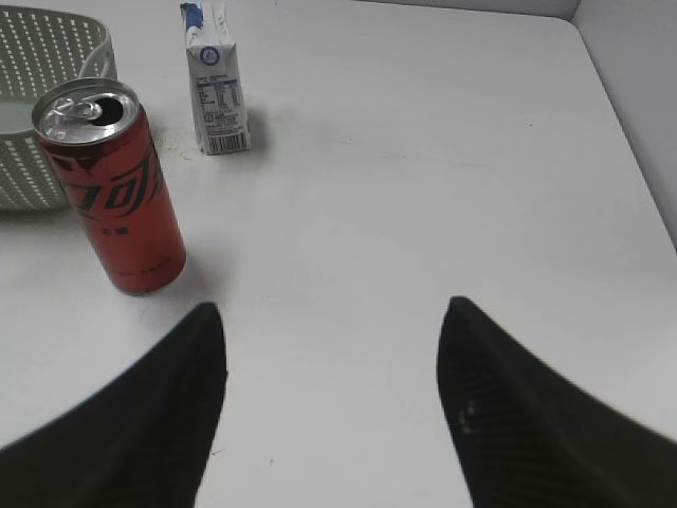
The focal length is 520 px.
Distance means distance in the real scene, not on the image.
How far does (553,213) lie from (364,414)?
0.236m

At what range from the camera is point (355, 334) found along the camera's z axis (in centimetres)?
35.6

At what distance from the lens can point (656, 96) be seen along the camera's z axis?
0.477 m

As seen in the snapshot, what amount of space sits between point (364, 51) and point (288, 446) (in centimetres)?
42.1

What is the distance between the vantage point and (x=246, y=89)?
51.9cm

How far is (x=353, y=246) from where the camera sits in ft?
1.325

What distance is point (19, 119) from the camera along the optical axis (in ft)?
1.542

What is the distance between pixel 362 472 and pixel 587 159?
0.346m

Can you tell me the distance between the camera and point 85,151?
0.264 meters

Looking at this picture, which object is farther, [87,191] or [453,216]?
[453,216]

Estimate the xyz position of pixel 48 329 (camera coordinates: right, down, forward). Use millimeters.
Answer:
(-195, 63, 348)

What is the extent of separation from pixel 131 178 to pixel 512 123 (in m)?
0.364

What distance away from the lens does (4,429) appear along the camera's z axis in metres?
0.308

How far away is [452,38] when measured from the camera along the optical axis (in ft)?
1.946

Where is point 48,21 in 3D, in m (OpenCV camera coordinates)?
(-0.243, -0.177, 0.434)

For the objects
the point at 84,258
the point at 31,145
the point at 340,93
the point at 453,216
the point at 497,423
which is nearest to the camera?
the point at 497,423

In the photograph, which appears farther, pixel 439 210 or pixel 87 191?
pixel 439 210

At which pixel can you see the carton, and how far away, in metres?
(216, 93), 0.409 metres

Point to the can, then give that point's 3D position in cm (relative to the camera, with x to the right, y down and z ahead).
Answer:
(114, 188), at (-12.4, -2.5, 28.8)
